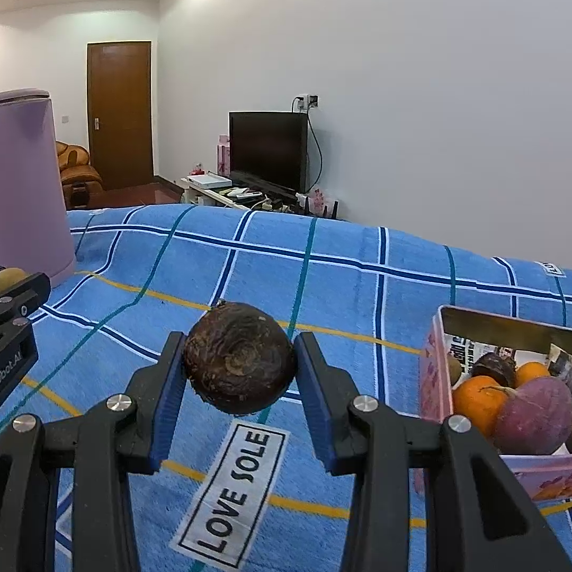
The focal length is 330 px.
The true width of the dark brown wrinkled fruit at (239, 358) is 1.5 inches.
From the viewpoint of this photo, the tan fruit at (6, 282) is 6.0 inches away.
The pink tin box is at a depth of 6.6 inches.
